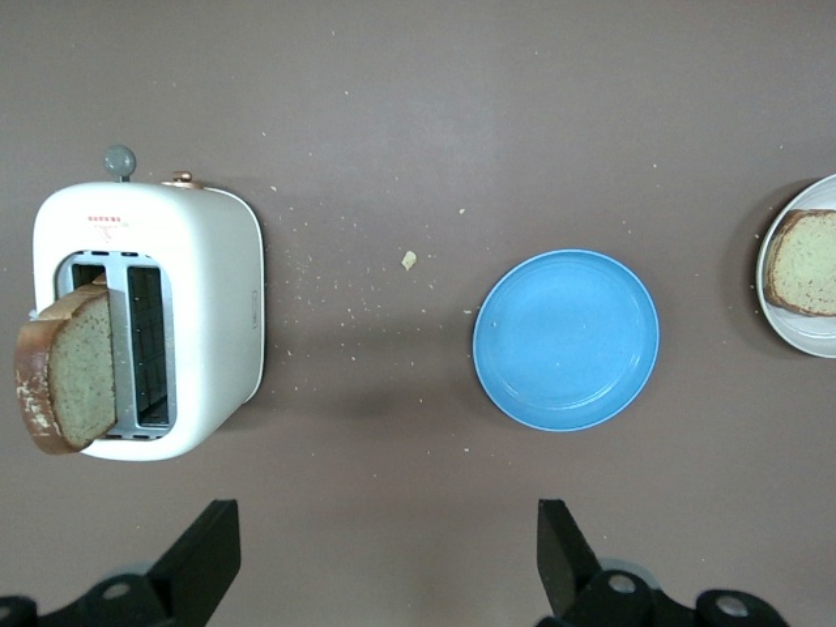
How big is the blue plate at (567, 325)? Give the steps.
Actual span ≈ 19.7 cm
Opposite edges: (473, 340), (659, 340)
Span in pixels = 659 − 473 = 186 px
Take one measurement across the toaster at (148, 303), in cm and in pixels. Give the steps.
Actual span ≈ 21.6 cm
Opposite edges: (146, 182), (152, 458)
Span in pixels = √((152 − 146)² + (458 − 182)²) = 276 px
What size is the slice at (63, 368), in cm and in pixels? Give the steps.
Actual span ≈ 10.5 cm
Opposite edges: (59, 299), (69, 452)
Span in pixels = √((69 − 59)² + (452 − 299)²) = 153 px
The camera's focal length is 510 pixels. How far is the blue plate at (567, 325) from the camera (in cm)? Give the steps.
Distance from the camera = focal length × actual span / span in pixels = 510 × 19.7 / 186 = 54.0 cm
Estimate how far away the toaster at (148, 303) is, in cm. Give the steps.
Distance from the camera = focal length × actual span / span in pixels = 510 × 21.6 / 276 = 39.9 cm
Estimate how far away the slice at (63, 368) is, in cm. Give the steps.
Distance from the camera = focal length × actual span / span in pixels = 510 × 10.5 / 153 = 35.0 cm
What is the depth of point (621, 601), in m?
0.098
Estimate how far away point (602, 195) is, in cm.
53.0
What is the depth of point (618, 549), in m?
0.609
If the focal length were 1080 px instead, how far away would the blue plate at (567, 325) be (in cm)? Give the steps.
Distance from the camera = focal length × actual span / span in pixels = 1080 × 19.7 / 186 = 114.4 cm
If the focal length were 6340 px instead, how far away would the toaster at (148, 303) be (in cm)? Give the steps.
Distance from the camera = focal length × actual span / span in pixels = 6340 × 21.6 / 276 = 496.2 cm
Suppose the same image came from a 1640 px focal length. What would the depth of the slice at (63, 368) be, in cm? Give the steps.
Distance from the camera = focal length × actual span / span in pixels = 1640 × 10.5 / 153 = 112.5 cm
